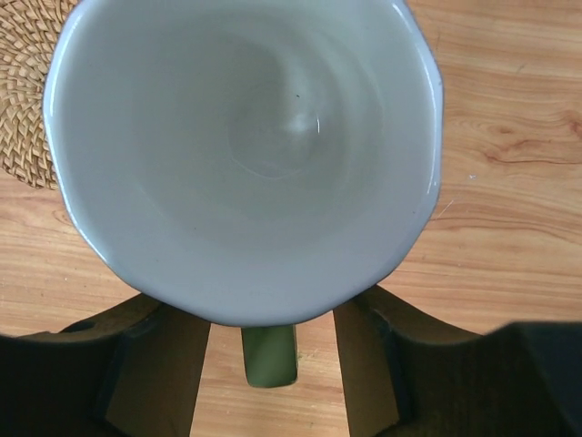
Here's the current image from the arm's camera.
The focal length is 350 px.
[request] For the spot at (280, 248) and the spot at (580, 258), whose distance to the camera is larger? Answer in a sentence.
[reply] When the spot at (280, 248) and the spot at (580, 258) are compared by camera distance, the farther is the spot at (580, 258).
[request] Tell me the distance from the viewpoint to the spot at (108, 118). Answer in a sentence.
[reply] The spot at (108, 118) has a depth from the camera of 7.6 centimetres.
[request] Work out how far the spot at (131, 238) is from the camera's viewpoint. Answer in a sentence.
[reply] The estimated depth of the spot at (131, 238) from the camera is 8.0 centimetres.
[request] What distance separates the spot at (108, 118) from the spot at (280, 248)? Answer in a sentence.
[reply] The 3D distance between the spot at (108, 118) and the spot at (280, 248) comes to 4.7 centimetres.
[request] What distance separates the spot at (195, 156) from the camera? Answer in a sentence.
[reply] From where the picture was taken, the spot at (195, 156) is about 9.1 centimetres away.
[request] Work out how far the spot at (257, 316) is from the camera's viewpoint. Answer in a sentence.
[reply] The range from the camera to the spot at (257, 316) is 8.0 centimetres.
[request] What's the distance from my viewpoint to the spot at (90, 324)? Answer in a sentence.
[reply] The camera sees the spot at (90, 324) at a depth of 7.5 centimetres.
